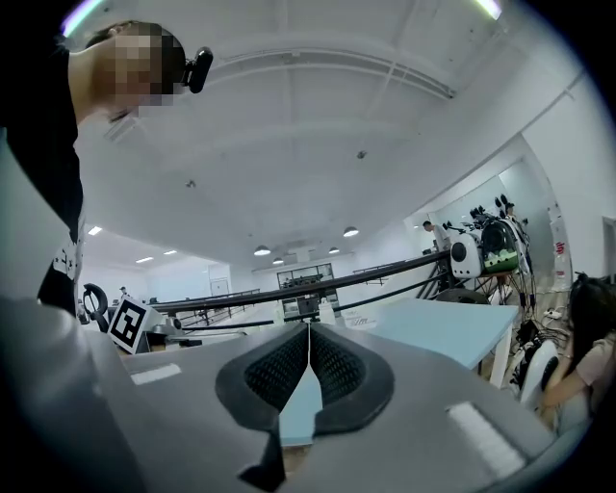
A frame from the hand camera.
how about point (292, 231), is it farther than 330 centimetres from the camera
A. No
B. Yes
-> B.
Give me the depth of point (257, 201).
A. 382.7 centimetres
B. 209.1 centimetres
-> A.
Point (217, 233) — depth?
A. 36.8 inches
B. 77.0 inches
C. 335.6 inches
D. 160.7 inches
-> D.
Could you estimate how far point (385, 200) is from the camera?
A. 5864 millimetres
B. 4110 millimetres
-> B.
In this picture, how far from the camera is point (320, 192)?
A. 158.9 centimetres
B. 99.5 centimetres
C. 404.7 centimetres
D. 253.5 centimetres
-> C.
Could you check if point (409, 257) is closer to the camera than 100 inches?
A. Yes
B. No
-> B.
